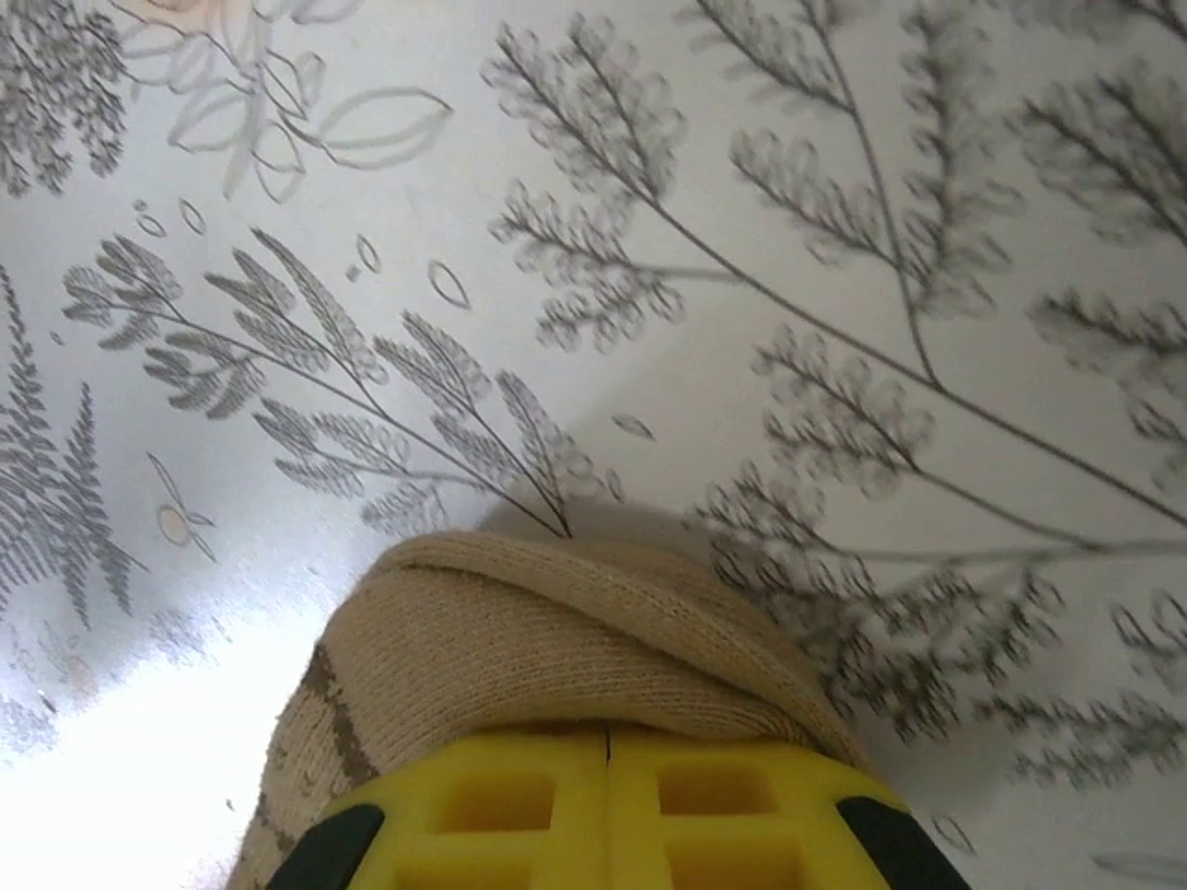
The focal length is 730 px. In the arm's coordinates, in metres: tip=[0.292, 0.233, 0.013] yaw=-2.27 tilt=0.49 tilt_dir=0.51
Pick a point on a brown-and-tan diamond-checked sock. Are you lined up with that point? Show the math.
Brown-and-tan diamond-checked sock: pixel (468, 631)
Going straight down, the gripper lands at: (621, 702)
Offset right in the picture ≈ -0.010 m
Offset up in the picture ≈ 0.018 m
Picture right, in the arm's axes = (cos(yaw), sin(yaw)) = (cos(-2.27), sin(-2.27)) = (-0.644, -0.765)
Picture up, in the arm's axes = (-sin(yaw), cos(yaw)) = (0.765, -0.644)
Move = offset right × picture right + offset up × picture up = -0.010 × (-0.644, -0.765) + 0.018 × (0.765, -0.644) = (0.020, -0.004) m
New position = tip + move = (0.292, 0.233) + (0.020, -0.004) = (0.312, 0.229) m
Distance to move = √(0.020² + (-0.004)²) = 0.02040 m
Lined up (within 0.02 m)? 0.02040 ≥ 0.02, so no
